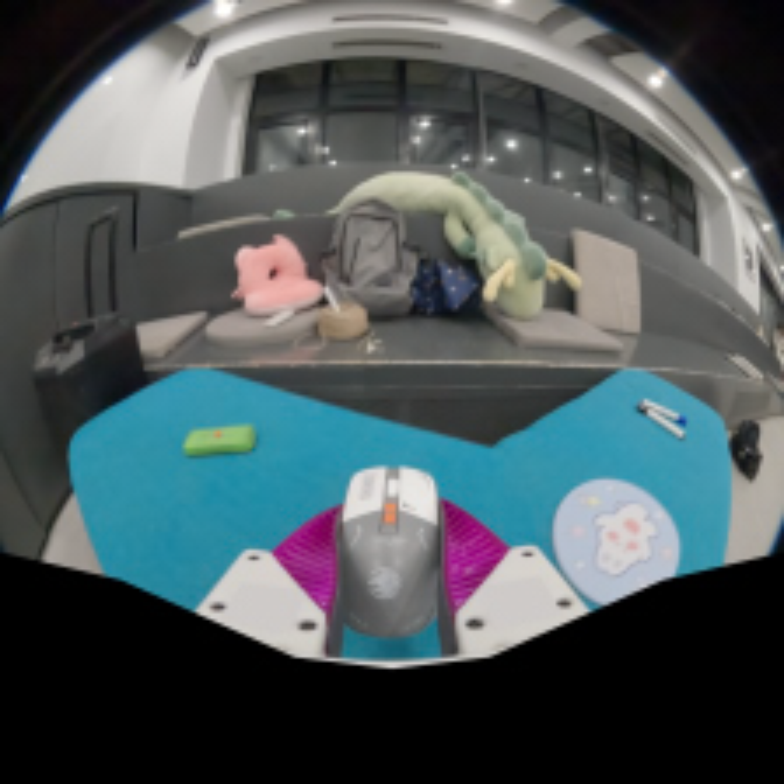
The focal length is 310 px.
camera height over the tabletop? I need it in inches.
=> The lens's height over the tabletop is 10.0 in.
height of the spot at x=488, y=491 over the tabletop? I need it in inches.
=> Measured up from the tabletop, the spot at x=488, y=491 is at 0.0 in.
